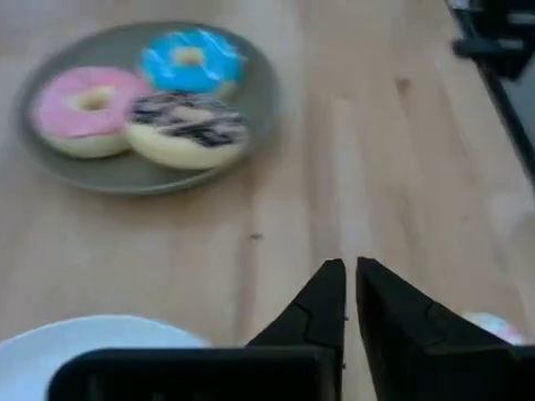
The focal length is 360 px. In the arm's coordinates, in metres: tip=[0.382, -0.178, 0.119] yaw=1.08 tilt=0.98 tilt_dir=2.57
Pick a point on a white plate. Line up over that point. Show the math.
White plate: at (9, 372)
Spot straight below the gripper: (305, 362)
Offset right in the image ≈ -0.159 m
Offset up in the image ≈ -0.011 m
Image right, in the arm's axes = (cos(yaw), sin(yaw)) = (cos(1.08), sin(1.08)) = (0.471, 0.882)
Image up, in the arm's axes = (-sin(yaw), cos(yaw)) = (-0.882, 0.471)
Move = offset right × image right + offset up × image up = -0.159 × (0.471, 0.882) + (-0.011) × (-0.882, 0.471) = (-0.065, -0.145) m
New position = tip + move = (0.382, -0.178) + (-0.065, -0.145) = (0.317, -0.323) m
Distance to move = √((-0.065)² + (-0.145)²) = 0.159 m
Lined up already (within 0.02 m)? 0.159 ≥ 0.02, so no
